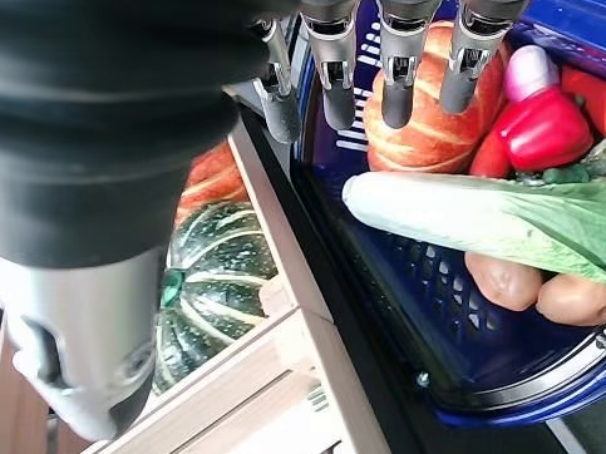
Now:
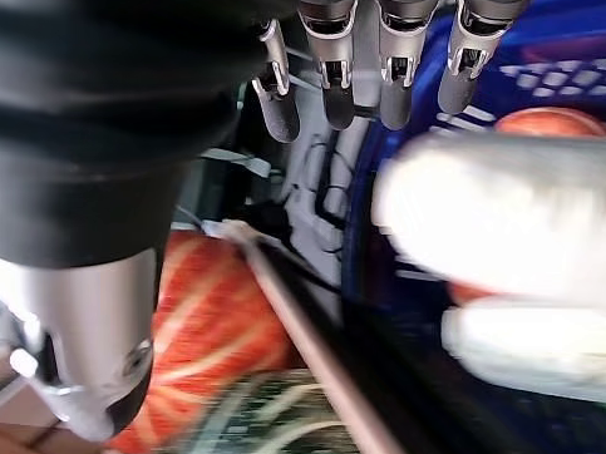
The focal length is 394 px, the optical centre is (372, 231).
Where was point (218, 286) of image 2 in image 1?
hidden
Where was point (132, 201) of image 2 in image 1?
on the gripper
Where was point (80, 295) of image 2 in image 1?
on the gripper
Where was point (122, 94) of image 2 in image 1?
on the gripper
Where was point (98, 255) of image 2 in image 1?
on the gripper
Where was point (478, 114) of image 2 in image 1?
hidden
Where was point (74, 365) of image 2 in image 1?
on the gripper
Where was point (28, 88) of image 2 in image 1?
on the gripper
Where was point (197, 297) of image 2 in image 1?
hidden
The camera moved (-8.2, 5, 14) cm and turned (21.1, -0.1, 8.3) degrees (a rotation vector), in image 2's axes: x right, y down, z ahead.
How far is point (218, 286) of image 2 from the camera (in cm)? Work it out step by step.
Same point in image 1: hidden, so can't triangulate
Estimated depth ≈ 39.7 cm
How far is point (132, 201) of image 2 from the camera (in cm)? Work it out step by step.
Same point in image 1: it moves with the camera, so can't triangulate
Estimated depth ≈ 5.5 cm
